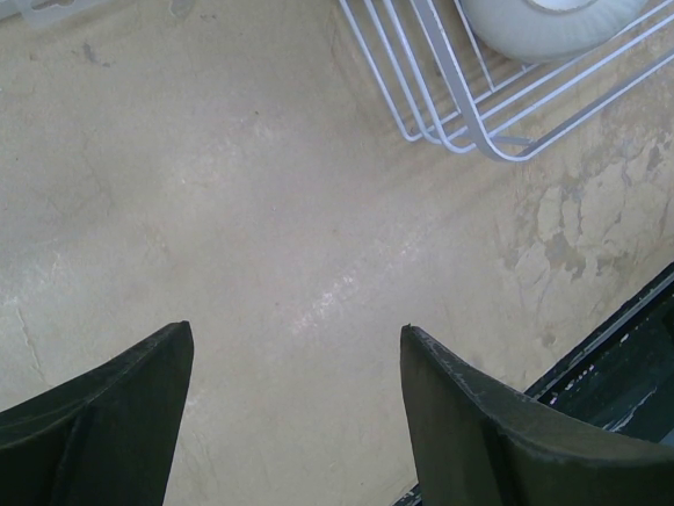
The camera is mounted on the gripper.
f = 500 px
### Tell me if the spot at (x=325, y=432) is beyond 70 cm from the camera. (Y/N)
N

### Quick one: depth of the spot at (x=41, y=183)?
27.1 cm

### what depth is the spot at (x=630, y=407) at
45.3 cm

### Is the spot at (x=183, y=70) nearer to the point the photo was taken from than the spot at (x=629, y=414)? (Y/N)
Y

### How far does the camera sit from the spot at (x=243, y=374)?
32.6 cm

### I want to know how far the spot at (x=272, y=363) is from the camera.
33.3 cm

### Report the point-to-point distance between the spot at (x=325, y=432) and the spot at (x=630, y=407).
28.8 cm

### What is the Euclidean distance between the spot at (x=272, y=363) and the spot at (x=629, y=414)?
33.4 cm

